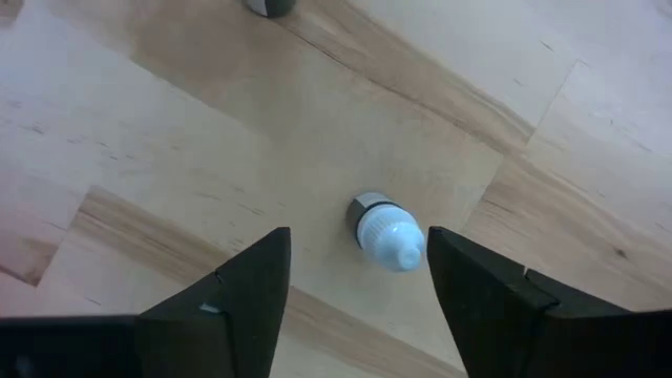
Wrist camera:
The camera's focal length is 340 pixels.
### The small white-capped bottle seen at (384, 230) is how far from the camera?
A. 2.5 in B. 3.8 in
B

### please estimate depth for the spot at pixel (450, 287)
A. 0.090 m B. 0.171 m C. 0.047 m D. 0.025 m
A

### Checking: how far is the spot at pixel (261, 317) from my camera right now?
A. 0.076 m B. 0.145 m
A

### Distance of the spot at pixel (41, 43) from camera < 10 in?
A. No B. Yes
B

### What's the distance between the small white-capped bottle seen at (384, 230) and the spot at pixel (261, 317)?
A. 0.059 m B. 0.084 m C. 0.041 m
C

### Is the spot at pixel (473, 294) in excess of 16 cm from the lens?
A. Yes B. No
B

